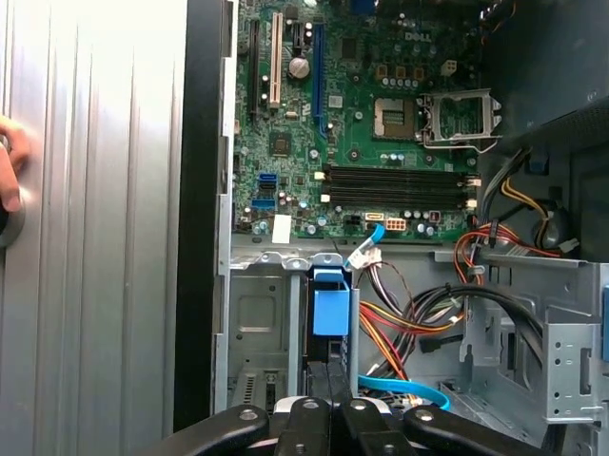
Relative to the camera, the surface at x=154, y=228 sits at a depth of 0.37 metres.
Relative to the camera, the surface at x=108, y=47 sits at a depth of 0.36 metres.
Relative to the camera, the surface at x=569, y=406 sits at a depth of 0.22 metres.
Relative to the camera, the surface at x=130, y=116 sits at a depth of 0.37 metres.
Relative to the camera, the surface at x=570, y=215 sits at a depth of 0.39 metres.
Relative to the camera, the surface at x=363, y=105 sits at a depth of 0.36 metres.
